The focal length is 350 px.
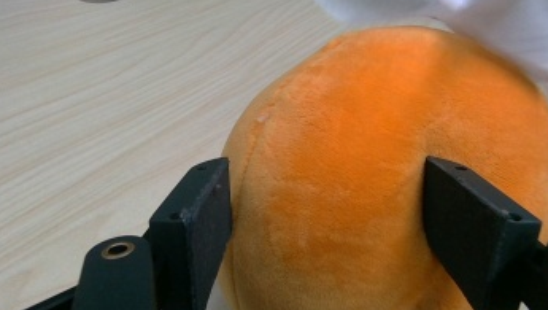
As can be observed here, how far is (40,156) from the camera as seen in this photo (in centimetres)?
20.6

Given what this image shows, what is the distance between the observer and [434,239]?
83 millimetres

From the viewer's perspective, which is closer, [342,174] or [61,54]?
[342,174]

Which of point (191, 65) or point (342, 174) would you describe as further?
point (191, 65)

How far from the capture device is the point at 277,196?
0.291 feet

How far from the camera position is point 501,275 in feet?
0.205

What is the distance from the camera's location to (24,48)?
292mm

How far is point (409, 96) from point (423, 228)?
36mm

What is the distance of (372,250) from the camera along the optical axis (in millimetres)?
84

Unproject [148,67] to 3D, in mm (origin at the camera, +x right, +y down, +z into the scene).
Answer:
(-101, -71, 285)

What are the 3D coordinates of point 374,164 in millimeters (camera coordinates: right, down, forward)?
(26, 2, 87)

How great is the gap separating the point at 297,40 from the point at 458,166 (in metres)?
0.283

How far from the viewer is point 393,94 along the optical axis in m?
0.093

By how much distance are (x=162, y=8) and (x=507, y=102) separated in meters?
0.359

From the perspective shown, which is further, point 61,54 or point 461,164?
point 61,54

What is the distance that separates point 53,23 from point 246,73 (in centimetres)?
19.4

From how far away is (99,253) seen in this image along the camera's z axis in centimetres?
6.3

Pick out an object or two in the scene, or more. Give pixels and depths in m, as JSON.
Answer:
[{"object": "orange plush toy", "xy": [388, 189], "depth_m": 0.086}]
